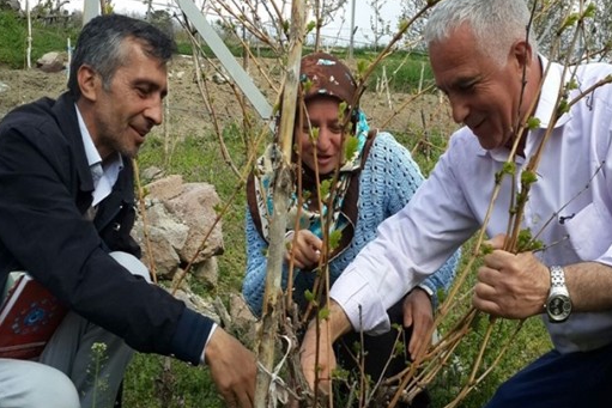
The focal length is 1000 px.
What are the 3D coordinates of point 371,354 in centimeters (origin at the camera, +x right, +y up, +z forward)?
(23, -53, 348)

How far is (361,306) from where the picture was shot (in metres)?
2.73

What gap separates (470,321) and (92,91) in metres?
1.32

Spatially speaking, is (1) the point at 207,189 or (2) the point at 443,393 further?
(1) the point at 207,189

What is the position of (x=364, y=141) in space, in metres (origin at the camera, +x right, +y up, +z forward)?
(0.20, 0.22, 3.47)

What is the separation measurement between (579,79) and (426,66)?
12.4 m

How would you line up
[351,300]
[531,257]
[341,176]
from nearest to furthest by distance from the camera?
[531,257], [351,300], [341,176]

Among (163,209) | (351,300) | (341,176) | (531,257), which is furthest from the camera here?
(163,209)

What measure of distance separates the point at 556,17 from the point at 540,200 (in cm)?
116

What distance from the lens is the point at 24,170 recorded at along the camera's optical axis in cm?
272

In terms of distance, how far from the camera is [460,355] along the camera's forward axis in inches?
163

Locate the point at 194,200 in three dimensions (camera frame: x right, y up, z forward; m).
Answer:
(-0.69, 0.02, 6.24)

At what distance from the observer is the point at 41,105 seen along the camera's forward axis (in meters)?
2.96

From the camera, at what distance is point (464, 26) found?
8.37ft

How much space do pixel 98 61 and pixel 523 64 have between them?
125 cm

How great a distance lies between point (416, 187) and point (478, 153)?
76 centimetres

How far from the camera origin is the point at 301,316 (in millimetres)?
3208

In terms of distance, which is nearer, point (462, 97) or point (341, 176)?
point (462, 97)

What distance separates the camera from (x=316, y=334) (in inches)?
95.6

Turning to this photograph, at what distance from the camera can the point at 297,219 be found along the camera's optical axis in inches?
93.3

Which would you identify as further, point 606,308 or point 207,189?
point 207,189

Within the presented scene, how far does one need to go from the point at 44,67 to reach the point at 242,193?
28.1ft

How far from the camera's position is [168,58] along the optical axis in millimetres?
3124
